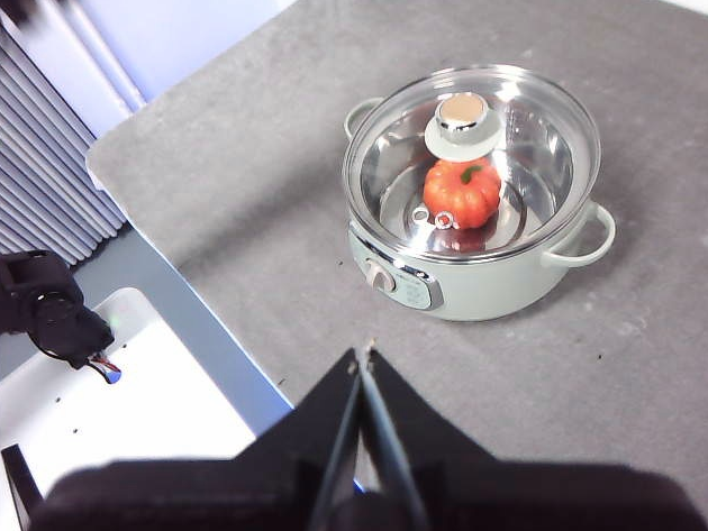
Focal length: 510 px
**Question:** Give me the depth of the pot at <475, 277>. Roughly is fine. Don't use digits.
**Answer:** eighteen inches

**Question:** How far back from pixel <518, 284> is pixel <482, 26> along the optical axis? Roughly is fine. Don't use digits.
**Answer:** thirteen inches

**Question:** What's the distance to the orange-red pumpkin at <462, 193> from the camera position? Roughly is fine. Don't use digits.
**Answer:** twenty inches

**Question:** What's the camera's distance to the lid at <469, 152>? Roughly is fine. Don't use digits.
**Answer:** eighteen inches

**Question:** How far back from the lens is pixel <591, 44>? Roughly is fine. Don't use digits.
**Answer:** twenty-eight inches

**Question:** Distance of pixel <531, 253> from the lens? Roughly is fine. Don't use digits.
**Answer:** seventeen inches

